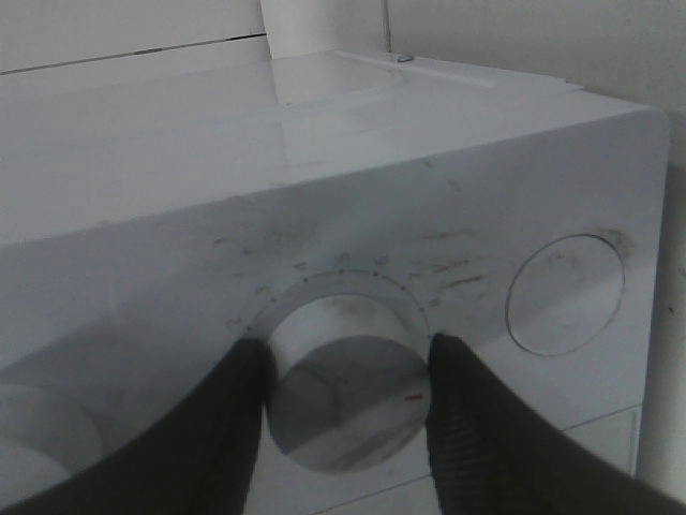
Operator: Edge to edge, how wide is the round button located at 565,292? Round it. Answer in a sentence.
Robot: From the image, the width of the round button located at 565,292 is estimated at 3 cm.
